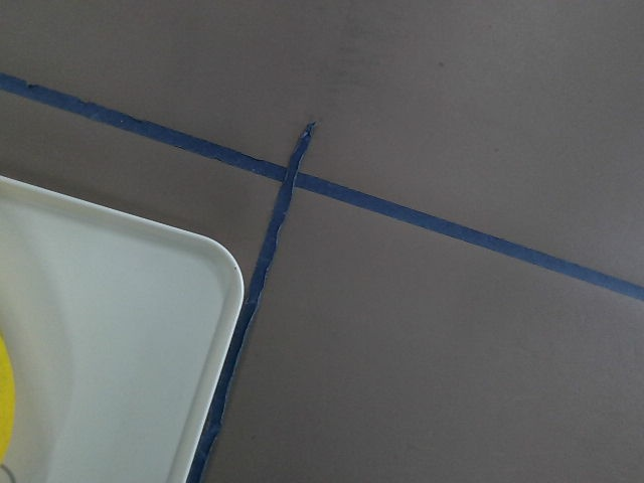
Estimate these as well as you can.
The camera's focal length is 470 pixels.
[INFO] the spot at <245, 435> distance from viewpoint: 29.3 cm
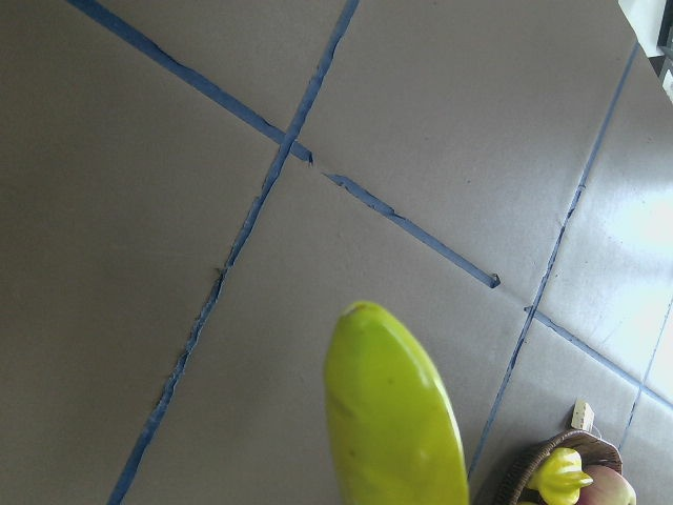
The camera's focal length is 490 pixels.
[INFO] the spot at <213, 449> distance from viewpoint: 37.7 cm
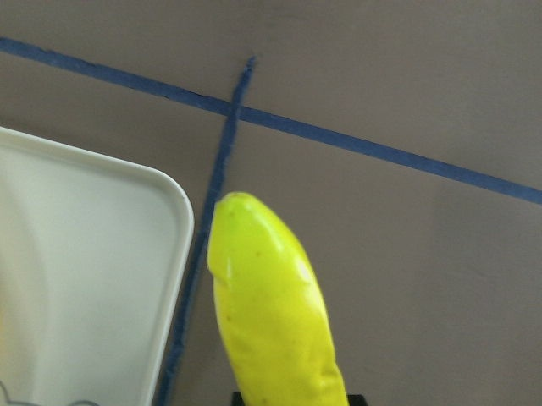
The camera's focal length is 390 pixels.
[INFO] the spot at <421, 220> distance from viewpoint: 27.1 cm
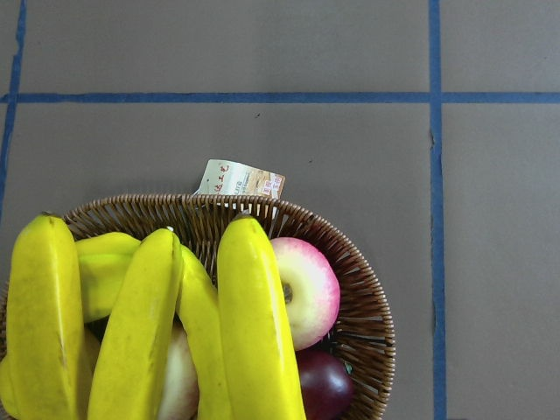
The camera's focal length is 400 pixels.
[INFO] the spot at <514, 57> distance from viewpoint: 36.3 cm
